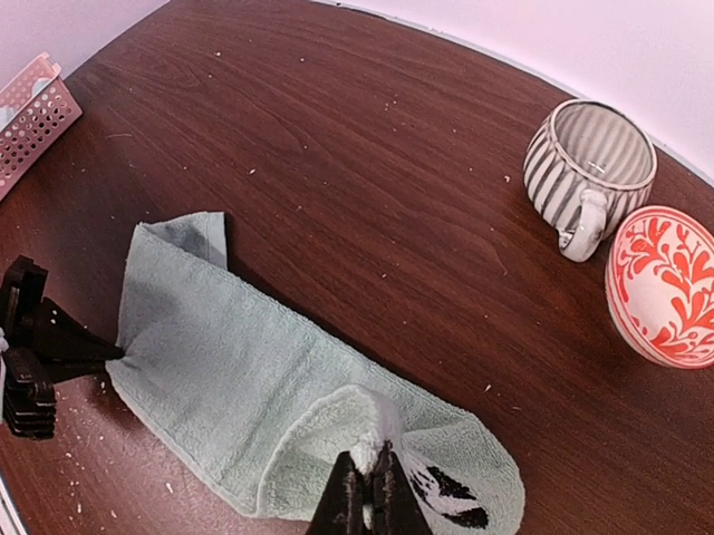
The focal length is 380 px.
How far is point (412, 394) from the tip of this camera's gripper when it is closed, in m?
0.138

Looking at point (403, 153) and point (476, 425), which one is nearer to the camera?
point (476, 425)

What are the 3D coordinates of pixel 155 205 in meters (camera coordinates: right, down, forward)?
(-0.200, -0.058, 0.326)

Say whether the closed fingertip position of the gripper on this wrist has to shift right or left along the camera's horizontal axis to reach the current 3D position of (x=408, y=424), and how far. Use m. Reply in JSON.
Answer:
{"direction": "right", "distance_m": 0.026}

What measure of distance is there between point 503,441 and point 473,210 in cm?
17.4

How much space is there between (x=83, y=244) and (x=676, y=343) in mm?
530

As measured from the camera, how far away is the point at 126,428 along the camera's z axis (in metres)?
0.235

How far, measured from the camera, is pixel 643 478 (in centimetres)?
18.2

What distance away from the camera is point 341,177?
314 mm

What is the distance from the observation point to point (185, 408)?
0.764 ft

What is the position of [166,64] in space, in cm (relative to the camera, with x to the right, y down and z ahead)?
(-28.9, -29.7, 45.3)

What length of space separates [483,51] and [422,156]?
0.704ft

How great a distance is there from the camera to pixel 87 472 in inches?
8.61

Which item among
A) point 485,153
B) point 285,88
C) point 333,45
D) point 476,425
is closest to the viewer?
point 476,425

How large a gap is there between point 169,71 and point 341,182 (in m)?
0.352

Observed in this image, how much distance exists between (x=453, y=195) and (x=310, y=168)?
125mm

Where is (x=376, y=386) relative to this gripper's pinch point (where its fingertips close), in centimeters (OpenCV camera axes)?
(0.7, 2.1, 13.7)

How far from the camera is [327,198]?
0.306 metres

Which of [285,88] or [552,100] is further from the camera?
[285,88]

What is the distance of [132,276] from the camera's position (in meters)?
0.275

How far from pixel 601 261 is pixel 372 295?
0.601 ft

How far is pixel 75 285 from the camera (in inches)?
11.69

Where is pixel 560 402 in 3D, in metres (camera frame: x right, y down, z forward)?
(0.132, 0.092, 0.217)

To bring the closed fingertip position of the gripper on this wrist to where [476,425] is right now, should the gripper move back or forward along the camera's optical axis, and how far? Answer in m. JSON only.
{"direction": "forward", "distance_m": 0.119}

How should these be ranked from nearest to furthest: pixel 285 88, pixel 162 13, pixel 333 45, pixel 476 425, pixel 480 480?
pixel 480 480 → pixel 476 425 → pixel 285 88 → pixel 333 45 → pixel 162 13

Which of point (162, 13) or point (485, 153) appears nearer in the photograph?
point (485, 153)

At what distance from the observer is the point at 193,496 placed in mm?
211
